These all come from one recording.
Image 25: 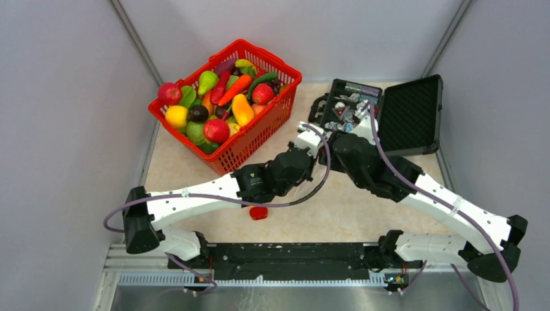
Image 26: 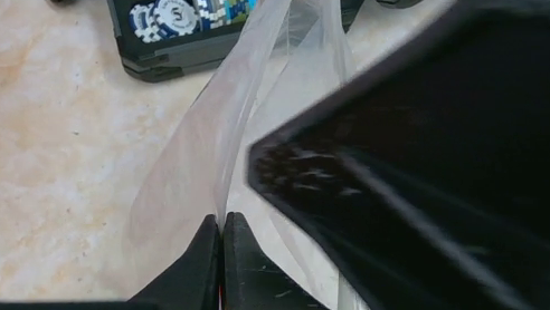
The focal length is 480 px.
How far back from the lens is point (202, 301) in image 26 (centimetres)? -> ~8.1 centimetres
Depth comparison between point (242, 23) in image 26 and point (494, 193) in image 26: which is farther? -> point (242, 23) in image 26
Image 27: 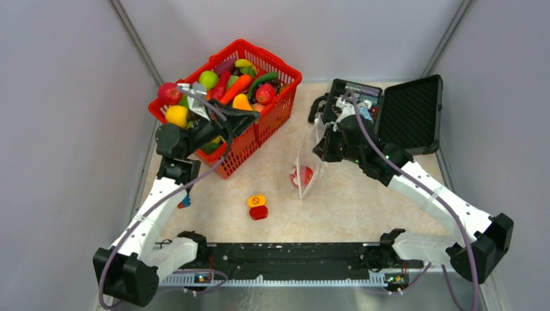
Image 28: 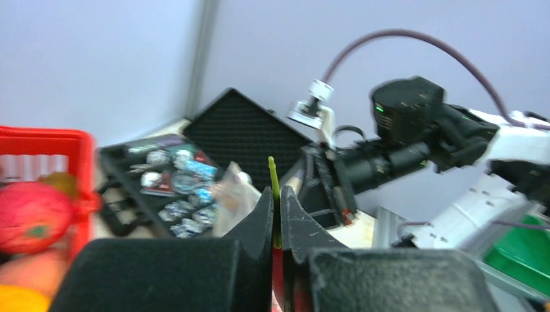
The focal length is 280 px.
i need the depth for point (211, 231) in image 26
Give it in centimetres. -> ~12.6 centimetres
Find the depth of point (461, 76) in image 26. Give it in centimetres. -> ~7.8 centimetres
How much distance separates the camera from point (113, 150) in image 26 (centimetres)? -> ~40.0 centimetres
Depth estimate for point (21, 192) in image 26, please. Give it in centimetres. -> ~37.8 centimetres
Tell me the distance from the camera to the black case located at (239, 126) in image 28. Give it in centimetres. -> ~77.8 centimetres
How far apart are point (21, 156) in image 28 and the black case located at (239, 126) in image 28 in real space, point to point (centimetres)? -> ~48.5 centimetres
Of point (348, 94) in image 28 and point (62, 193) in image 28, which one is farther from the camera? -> point (348, 94) in image 28
